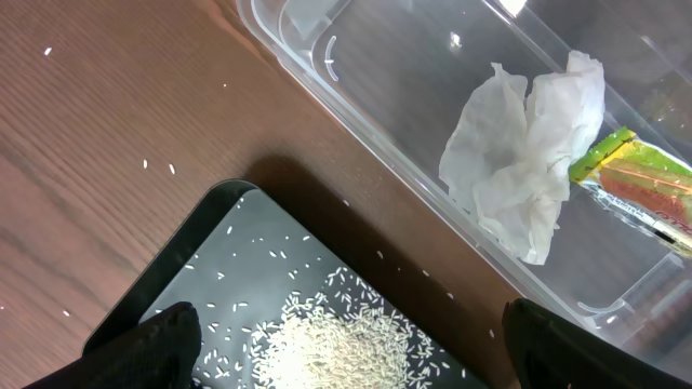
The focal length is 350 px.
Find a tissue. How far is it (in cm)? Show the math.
Position in the image: (519, 151)
Edges: (460, 118), (571, 164)
Size in pixels = √((571 − 460)² + (164 − 118)²) = 120 px
Actual size ≈ 7.4 cm
Distance from the camera = focal length × actual size / size in pixels = 350 × 7.4 / 120 = 21.6 cm
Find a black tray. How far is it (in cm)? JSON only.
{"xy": [205, 269], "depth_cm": 27.2}
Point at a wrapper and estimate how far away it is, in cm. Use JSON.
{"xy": [638, 189], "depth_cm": 22.5}
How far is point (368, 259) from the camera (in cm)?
26.7
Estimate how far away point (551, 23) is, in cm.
24.3
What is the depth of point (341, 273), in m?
0.27
